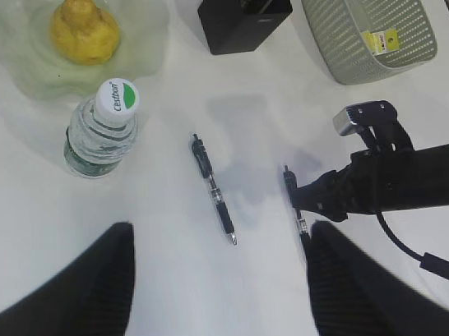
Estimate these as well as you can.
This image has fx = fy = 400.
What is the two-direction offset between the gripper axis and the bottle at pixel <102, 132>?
left 9.7 cm, then down 3.8 cm
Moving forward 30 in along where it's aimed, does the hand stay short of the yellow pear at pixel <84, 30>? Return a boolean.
false
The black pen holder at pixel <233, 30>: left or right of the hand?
right
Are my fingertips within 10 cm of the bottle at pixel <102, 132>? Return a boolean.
false
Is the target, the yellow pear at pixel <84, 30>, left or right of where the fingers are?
left
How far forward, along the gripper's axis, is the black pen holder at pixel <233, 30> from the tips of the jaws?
42.9 cm
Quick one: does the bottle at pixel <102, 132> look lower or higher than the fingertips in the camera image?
higher
